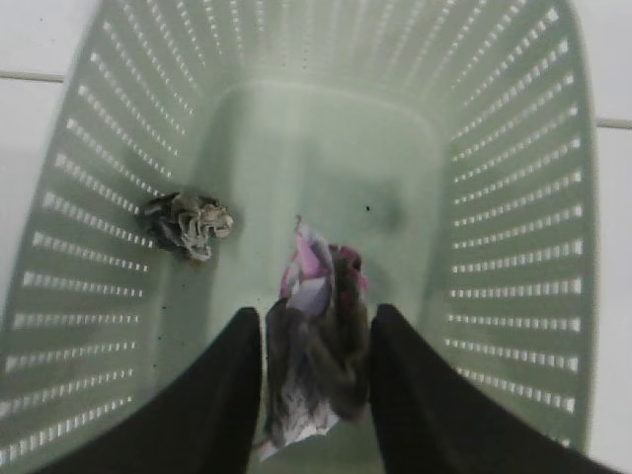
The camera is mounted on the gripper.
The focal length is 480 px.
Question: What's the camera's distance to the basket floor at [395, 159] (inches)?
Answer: Estimated at 9.2 inches.

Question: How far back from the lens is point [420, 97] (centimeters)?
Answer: Estimated at 23.3 centimeters.

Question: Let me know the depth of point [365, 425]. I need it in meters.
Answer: Approximately 0.207 meters.

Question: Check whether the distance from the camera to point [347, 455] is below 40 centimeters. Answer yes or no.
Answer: Yes.

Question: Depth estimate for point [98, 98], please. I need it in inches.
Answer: Roughly 5.9 inches.

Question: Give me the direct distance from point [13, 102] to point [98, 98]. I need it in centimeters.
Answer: approx 10.9 centimeters

